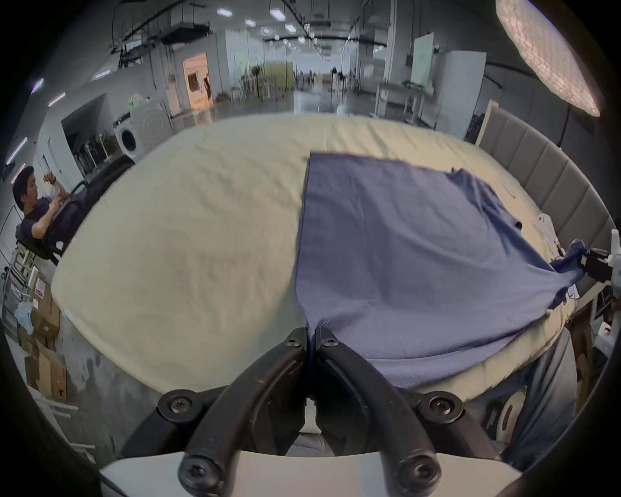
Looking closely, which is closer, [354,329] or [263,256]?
[354,329]

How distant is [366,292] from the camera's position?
0.712 feet

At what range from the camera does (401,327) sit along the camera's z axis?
188mm

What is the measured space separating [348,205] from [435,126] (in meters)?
3.850

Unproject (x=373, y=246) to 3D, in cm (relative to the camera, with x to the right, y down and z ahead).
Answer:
(9.1, -0.4, 26.0)

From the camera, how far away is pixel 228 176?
386 millimetres

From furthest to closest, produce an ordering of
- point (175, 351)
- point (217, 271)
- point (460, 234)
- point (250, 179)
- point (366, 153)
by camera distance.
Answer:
point (366, 153), point (250, 179), point (460, 234), point (217, 271), point (175, 351)

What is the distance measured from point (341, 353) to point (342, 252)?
186mm

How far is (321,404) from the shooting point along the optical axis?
0.078m

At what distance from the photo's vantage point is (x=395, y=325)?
190 mm

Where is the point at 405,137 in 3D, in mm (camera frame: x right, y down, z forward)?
(391, -464, 610)

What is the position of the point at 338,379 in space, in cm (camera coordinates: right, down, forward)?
(1.2, 5.4, 6.4)

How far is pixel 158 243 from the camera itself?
0.871ft

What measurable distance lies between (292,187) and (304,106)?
4.079 meters

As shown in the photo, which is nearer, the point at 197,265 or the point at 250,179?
the point at 197,265

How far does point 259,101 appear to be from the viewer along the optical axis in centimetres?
378.1

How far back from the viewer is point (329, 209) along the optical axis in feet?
1.009

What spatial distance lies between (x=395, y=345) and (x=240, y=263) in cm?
22.4

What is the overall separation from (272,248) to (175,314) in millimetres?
168

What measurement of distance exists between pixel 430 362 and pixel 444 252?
17.7cm

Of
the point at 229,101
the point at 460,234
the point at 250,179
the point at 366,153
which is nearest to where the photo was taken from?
the point at 460,234

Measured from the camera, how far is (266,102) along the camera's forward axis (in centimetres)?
368.9

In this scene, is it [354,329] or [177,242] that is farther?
[177,242]
